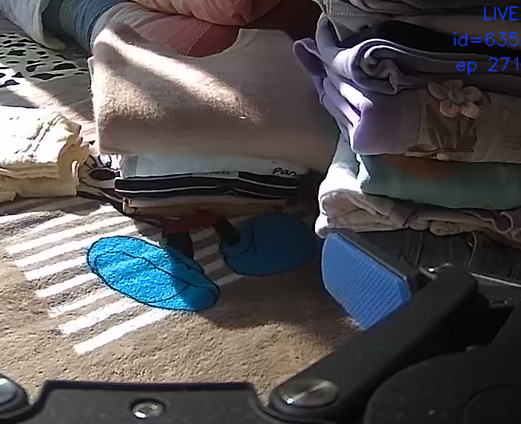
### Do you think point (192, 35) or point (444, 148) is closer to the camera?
point (444, 148)

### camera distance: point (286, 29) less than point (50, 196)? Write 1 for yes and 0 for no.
0

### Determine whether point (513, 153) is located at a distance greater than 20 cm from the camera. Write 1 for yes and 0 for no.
1

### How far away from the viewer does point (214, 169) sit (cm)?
51.6 cm

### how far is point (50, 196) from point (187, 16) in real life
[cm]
36.9 cm

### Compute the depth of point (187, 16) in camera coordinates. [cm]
75.1 cm

